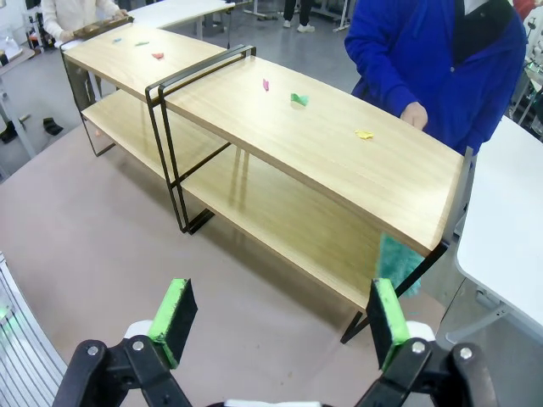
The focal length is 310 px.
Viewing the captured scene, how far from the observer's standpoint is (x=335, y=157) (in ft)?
1.15

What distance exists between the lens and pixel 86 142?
0.83 meters

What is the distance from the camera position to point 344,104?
0.43 m

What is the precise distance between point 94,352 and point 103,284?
22.74 inches

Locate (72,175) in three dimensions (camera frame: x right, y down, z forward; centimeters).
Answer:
(-56.8, -9.6, 74.4)

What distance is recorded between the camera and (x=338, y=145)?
0.36 m

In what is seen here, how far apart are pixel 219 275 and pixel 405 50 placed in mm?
618

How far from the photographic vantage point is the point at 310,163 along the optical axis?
0.34 metres

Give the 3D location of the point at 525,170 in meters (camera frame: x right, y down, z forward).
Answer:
(1.115, -0.174, 1.014)

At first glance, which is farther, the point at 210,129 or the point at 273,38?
the point at 273,38

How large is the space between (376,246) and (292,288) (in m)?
0.20

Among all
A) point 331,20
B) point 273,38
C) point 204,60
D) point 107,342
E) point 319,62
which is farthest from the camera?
point 331,20

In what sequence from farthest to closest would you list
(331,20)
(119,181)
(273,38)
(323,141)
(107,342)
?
(331,20) → (273,38) → (119,181) → (107,342) → (323,141)

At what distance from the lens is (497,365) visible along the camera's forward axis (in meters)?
1.24

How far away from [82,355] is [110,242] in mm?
630

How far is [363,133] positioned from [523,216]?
0.90 m

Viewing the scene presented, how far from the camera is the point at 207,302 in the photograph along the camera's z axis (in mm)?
572

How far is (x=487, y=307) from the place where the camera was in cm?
146.4

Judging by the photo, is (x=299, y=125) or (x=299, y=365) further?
(x=299, y=365)

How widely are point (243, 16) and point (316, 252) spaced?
4.29 meters

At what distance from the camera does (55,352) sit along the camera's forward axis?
0.46 m

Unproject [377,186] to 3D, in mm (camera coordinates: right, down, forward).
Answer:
(117, -25, 327)

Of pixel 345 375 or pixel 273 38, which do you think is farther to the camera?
pixel 273 38
